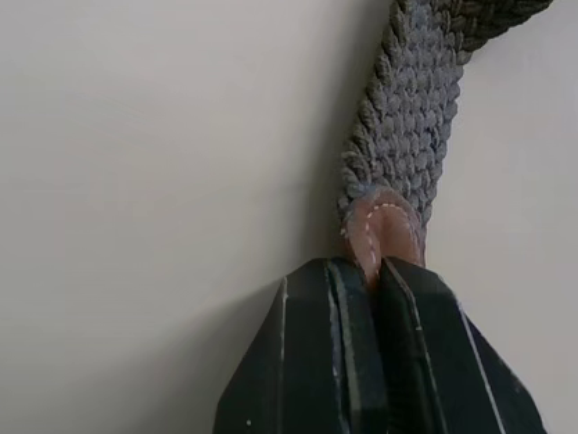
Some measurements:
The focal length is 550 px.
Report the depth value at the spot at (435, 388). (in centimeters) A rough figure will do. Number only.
6
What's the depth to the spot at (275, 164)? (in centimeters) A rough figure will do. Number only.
10
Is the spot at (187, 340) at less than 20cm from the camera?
Yes
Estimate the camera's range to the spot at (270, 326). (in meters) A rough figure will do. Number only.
0.07
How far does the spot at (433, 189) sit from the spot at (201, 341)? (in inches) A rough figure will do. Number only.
2
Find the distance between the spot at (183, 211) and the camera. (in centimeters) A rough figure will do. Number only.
9
